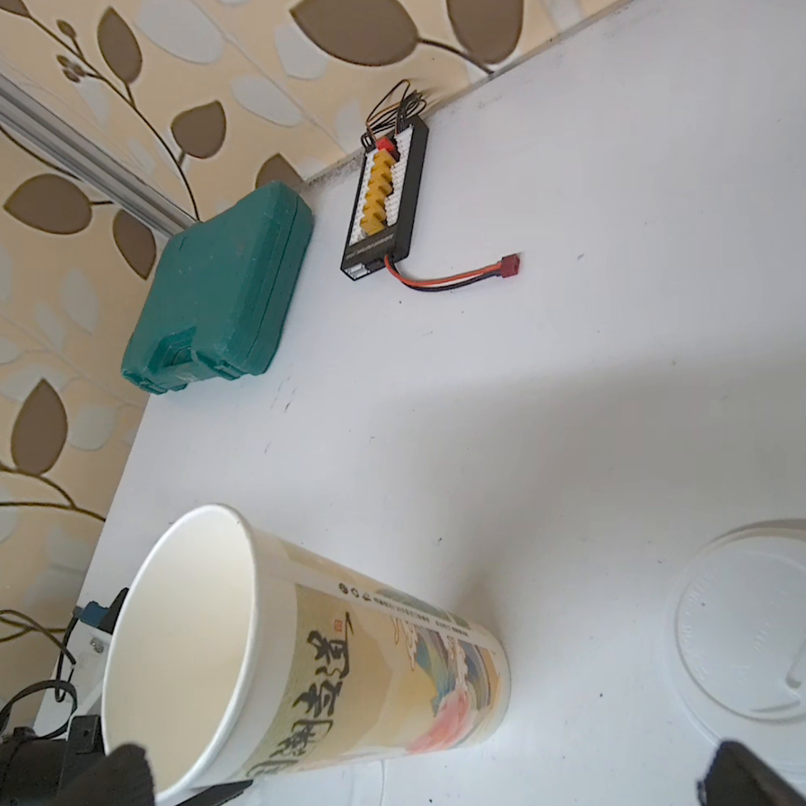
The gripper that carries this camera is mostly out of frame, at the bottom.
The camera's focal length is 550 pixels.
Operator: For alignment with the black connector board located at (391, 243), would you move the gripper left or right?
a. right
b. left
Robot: b
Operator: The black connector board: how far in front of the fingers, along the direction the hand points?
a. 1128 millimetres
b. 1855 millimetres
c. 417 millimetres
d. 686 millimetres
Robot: c
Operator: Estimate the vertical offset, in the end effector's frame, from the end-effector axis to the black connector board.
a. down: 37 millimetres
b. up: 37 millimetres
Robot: b
